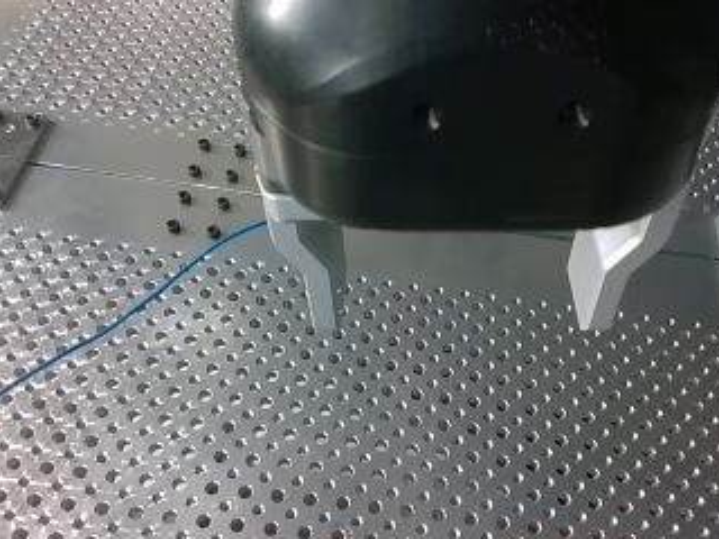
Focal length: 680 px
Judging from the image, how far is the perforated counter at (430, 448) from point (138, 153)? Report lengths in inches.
13.5 in.

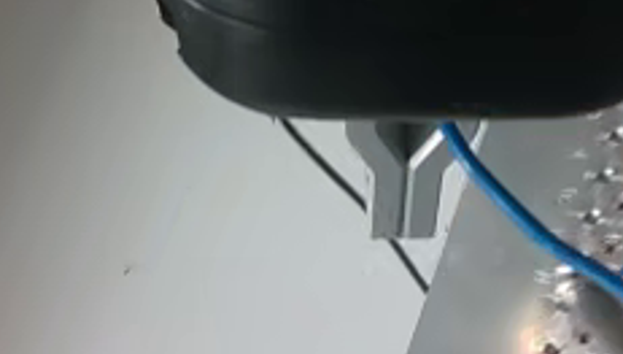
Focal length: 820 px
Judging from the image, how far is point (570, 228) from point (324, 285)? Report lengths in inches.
34.2 in.

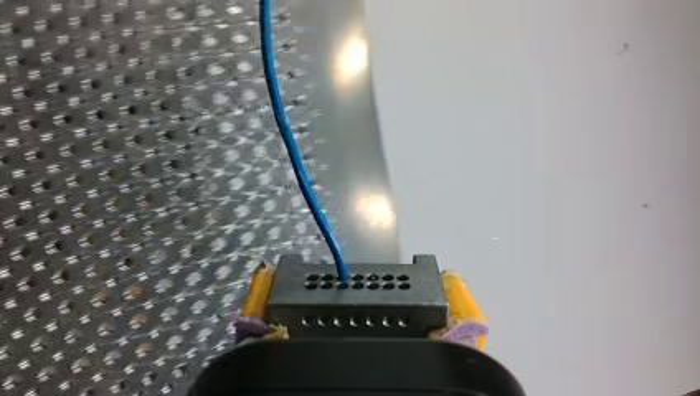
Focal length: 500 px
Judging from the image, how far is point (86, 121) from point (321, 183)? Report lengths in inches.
6.3 in.

